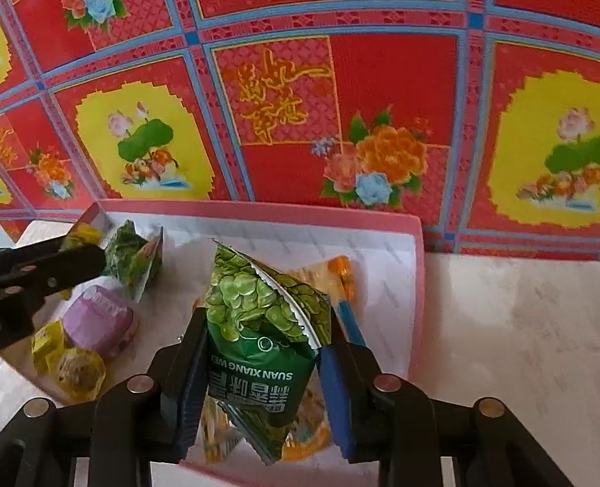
> Straight-line distance, the pink box at <418, 300> to the point at <380, 268>? Round it. Tell me briefly.
Estimated: 5 centimetres.
> Straight-line distance, the point at <322, 38> to the point at <2, 161>? Round it. Tell me briefly.
Estimated: 36 centimetres.
> Straight-line distance, the point at <133, 358> to the point at <176, 431>? Round it. Tell me briefly.
Estimated: 17 centimetres.
> Straight-line distance, the point at <454, 178> to the point at <302, 330>? Round it. Tell me briefly.
Estimated: 15 centimetres.
